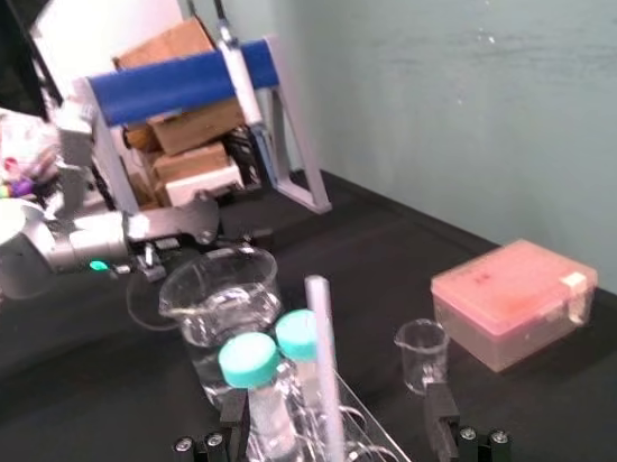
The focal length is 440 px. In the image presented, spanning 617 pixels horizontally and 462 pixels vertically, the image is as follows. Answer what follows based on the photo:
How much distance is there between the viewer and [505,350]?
1.169ft

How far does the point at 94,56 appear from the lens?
7.746 feet

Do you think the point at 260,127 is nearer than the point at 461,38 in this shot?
Yes

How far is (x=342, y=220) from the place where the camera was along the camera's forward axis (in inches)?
27.16

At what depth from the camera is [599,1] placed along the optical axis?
0.604 metres

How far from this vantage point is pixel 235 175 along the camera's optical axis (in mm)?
1861

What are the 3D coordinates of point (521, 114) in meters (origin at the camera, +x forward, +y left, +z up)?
(0.774, -0.373, 0.204)

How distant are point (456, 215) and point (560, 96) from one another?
14.77 inches

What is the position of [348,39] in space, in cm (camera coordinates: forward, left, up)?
(116.2, -10.4, 49.8)

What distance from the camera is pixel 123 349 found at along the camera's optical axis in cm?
49.1

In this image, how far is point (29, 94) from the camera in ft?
3.784

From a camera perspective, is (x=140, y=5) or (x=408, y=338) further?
(x=140, y=5)

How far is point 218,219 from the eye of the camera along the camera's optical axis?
47.3 cm

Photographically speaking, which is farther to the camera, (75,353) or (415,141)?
(415,141)

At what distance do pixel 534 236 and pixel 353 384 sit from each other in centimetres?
61.4

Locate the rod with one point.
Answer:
[324,382]

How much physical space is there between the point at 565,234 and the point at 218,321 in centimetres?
69.5

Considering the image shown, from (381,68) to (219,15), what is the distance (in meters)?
0.423
